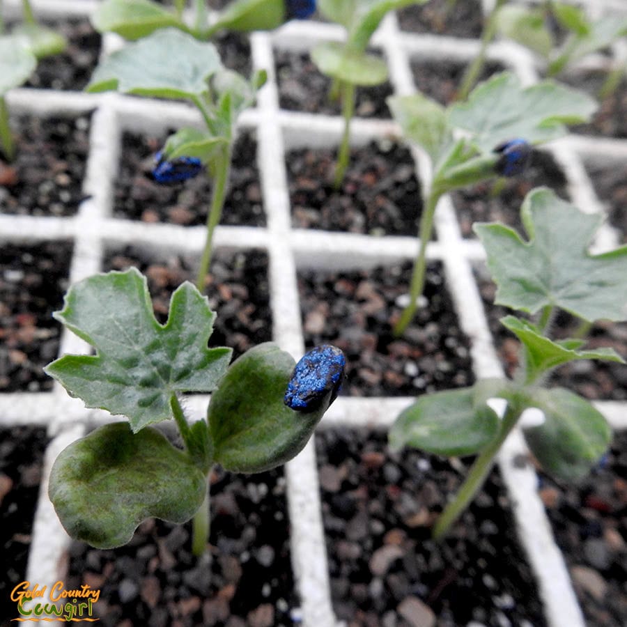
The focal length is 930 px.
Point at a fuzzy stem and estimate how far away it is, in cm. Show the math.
Position in the image: (419, 262)
Endpoints: (400, 334), (435, 189)
Size in the image = sqrt((435 - 400)**2 + (334 - 189)**2) = 149 px
Actual size ~ 3.0 cm
Depth = focal length * actual size / size in the image = 930 * 3.0 / 149 = 18.7 cm
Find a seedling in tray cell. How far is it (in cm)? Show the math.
Position in the image: (150, 396)
Endpoints: (52, 467), (336, 350)
Size in the image = sqrt((336 - 52)**2 + (467 - 350)**2) = 307 px
Actual size ~ 4.1 cm
Depth = focal length * actual size / size in the image = 930 * 4.1 / 307 = 12.4 cm
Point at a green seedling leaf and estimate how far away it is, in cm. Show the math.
Position in the image: (136, 347)
Endpoints: (54, 315), (224, 370)
Size in the image = sqrt((224 - 54)**2 + (370 - 315)**2) = 179 px
Actual size ~ 2.4 cm
Depth = focal length * actual size / size in the image = 930 * 2.4 / 179 = 12.5 cm
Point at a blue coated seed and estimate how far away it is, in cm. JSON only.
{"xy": [315, 378], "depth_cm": 11.8}
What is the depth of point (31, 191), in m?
0.204
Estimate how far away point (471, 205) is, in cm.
23.3
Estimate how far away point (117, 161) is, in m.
0.216
